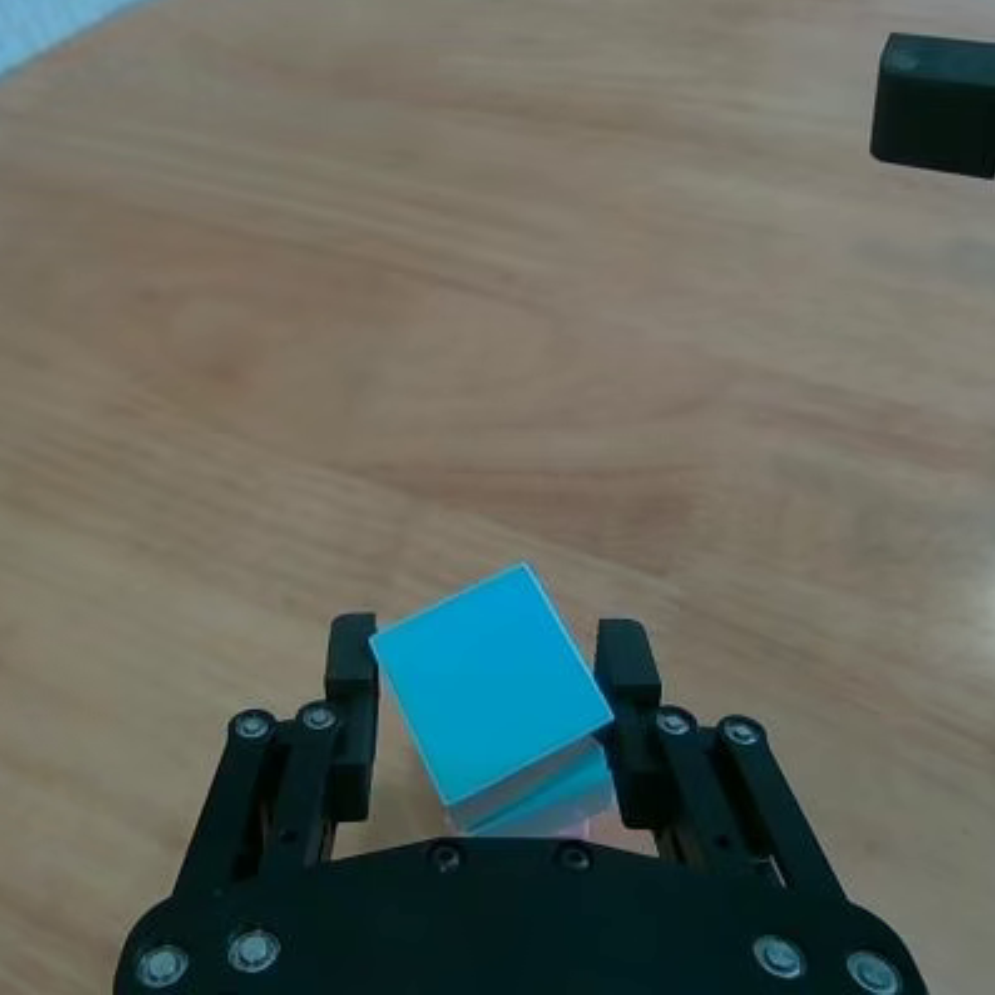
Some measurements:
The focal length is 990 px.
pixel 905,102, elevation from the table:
15.5 cm
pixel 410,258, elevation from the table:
0.0 cm
